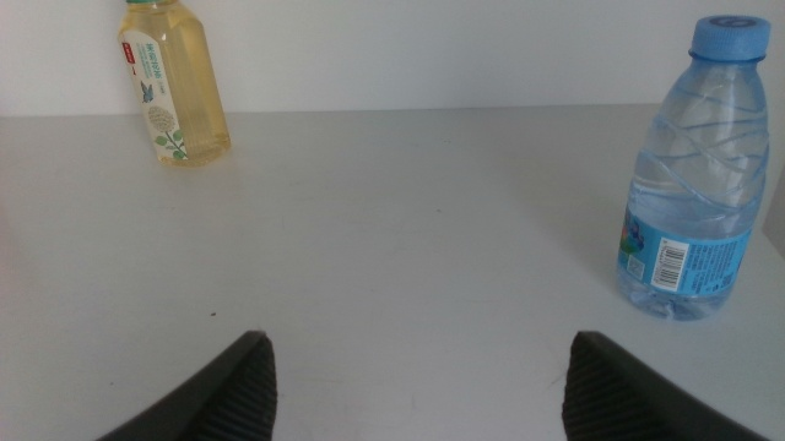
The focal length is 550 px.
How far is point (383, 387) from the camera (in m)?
0.30
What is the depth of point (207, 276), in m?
0.39
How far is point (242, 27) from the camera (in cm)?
59.4
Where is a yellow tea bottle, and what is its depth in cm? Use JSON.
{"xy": [176, 86], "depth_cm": 49.3}
